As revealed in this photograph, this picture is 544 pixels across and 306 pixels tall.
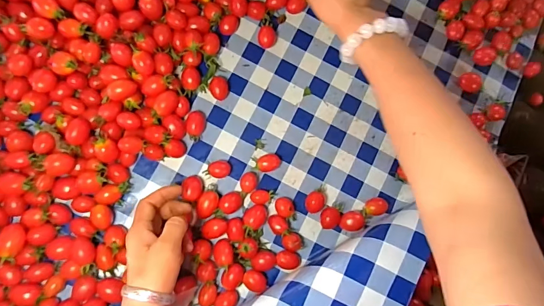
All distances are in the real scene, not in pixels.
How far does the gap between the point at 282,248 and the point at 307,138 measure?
145 millimetres

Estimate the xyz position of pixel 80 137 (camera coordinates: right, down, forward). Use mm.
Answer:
(-222, -18, 437)

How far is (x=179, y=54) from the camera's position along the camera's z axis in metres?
0.48

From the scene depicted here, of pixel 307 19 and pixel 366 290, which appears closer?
pixel 366 290

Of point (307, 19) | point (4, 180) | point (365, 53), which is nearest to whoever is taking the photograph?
point (365, 53)

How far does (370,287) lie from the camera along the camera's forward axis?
0.38 meters

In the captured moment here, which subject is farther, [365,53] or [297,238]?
[297,238]

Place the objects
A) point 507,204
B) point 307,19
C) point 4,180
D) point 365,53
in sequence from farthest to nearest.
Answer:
point 307,19 → point 4,180 → point 365,53 → point 507,204

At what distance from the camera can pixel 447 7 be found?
0.53m

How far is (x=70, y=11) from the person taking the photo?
44.9 centimetres

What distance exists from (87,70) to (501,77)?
0.57m

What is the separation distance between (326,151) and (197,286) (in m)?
0.23

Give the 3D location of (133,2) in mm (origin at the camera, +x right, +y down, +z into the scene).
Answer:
(-169, -183, 461)

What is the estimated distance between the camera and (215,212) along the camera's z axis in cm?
46.0

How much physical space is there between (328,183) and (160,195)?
0.697 ft

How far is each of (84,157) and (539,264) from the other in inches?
17.89

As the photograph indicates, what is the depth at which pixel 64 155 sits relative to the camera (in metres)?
0.43

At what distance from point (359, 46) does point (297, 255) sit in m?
0.26

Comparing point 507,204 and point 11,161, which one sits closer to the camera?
point 507,204

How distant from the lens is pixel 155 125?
45.9 cm

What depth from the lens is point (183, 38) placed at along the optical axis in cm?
47.5

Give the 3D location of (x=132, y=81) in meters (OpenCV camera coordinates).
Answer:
(-0.164, -0.083, 0.443)

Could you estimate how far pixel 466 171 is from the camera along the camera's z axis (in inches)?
11.99
